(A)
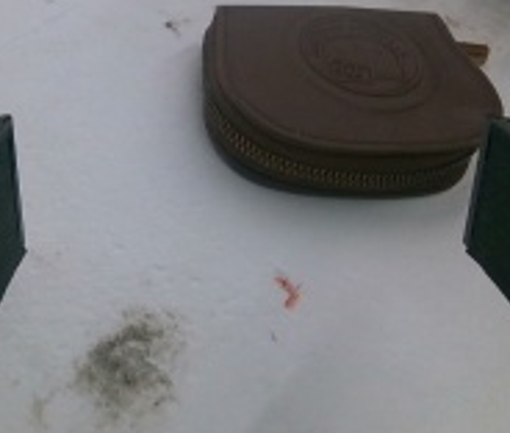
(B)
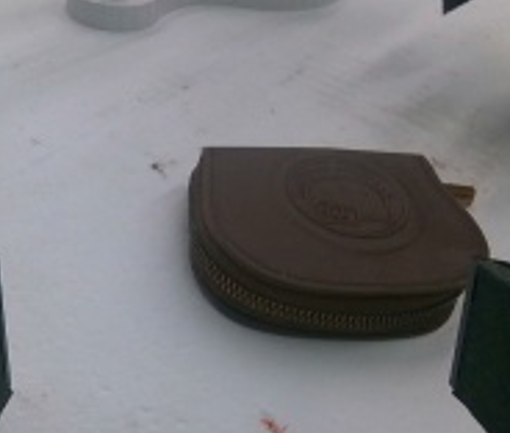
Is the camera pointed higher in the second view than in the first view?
yes
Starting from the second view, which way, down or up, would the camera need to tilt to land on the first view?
down
